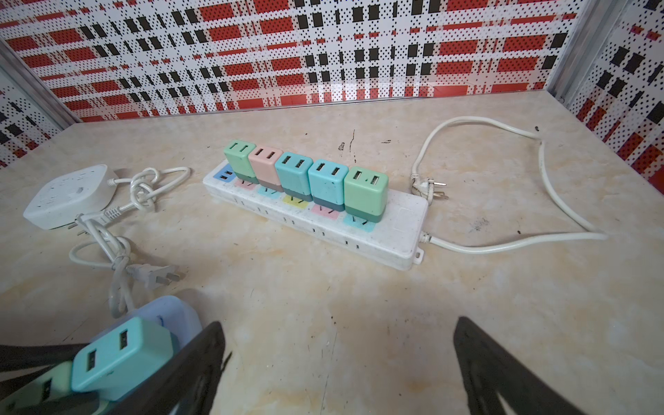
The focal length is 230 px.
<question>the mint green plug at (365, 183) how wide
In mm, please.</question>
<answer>43 millimetres.</answer>
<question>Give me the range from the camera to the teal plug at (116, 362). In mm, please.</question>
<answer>145 millimetres.</answer>
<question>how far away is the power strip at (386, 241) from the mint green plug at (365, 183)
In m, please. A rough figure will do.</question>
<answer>0.06 metres.</answer>
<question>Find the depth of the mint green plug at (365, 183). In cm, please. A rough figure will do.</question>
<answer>22 centimetres.</answer>
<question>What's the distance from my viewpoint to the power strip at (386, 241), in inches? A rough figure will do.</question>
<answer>9 inches.</answer>
